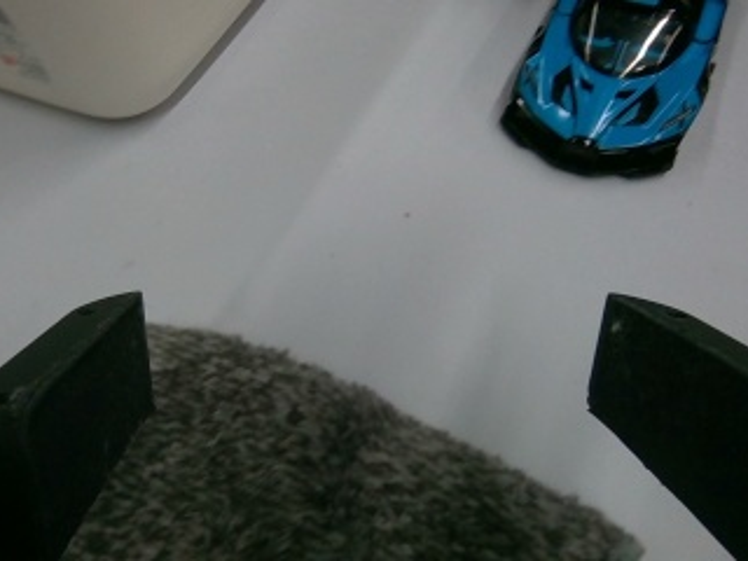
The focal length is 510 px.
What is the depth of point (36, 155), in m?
0.24
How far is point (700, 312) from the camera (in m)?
0.17
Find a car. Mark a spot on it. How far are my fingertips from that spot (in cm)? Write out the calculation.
Where the fingertips would meet: at (368, 314), depth ≈ 11.4 cm
Car: at (611, 78), depth ≈ 19.4 cm
Forward = object depth − fingertip depth = 19.4 − 11.4 = 8.0 cm
Right of the fingertips ≈ 10.1 cm
Down from the fingertips ≈ -8.5 cm
Total distance = √(forward² + right² + down²) = √(8.0² + 10.1² + (-8.5)²) = 15.4 cm
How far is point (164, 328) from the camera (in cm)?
18.8
